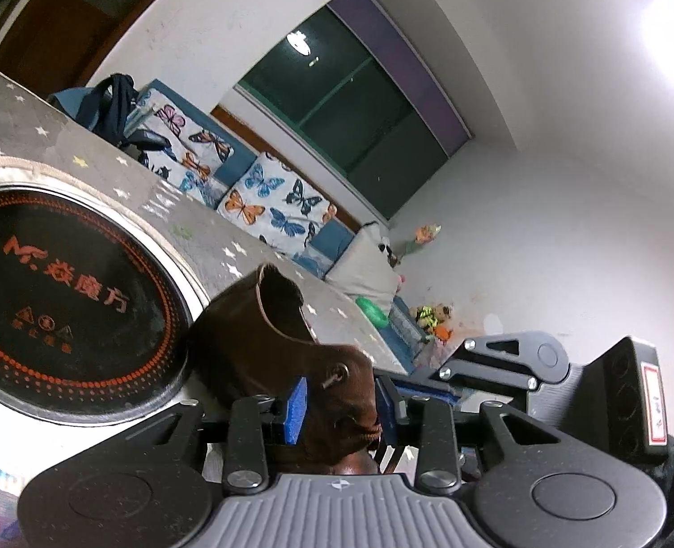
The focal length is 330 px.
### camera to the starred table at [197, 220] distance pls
0.445 m

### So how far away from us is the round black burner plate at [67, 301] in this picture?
0.165 m

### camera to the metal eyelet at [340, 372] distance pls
0.170 m

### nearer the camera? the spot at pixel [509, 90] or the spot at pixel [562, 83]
the spot at pixel [562, 83]

